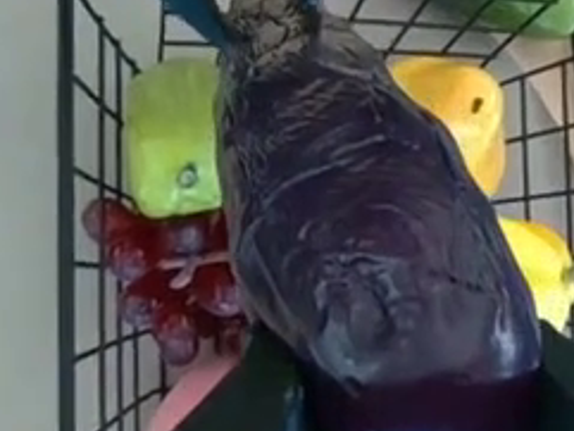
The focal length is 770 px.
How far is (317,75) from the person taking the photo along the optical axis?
0.129m

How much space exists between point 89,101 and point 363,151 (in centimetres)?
27.4

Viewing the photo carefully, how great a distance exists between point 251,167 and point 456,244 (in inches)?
1.42

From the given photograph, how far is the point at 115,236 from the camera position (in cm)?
27.7

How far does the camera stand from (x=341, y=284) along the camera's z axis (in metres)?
0.096

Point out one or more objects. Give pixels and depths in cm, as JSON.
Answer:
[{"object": "purple eggplant", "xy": [375, 291], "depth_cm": 9.4}]

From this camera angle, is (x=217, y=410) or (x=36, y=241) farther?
(x=36, y=241)

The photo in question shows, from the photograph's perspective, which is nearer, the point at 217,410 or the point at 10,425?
the point at 217,410

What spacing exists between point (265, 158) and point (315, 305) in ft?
0.101

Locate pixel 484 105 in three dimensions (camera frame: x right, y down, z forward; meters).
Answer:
(0.080, -0.044, 0.313)

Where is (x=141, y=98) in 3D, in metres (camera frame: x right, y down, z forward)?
(-0.048, -0.039, 0.263)

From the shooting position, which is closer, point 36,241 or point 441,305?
point 441,305

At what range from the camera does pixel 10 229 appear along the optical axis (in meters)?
0.349

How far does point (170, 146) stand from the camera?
0.842ft

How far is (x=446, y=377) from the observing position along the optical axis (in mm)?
90

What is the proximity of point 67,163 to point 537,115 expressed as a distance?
26.2 centimetres

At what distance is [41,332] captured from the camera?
0.348 meters

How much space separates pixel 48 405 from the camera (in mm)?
345
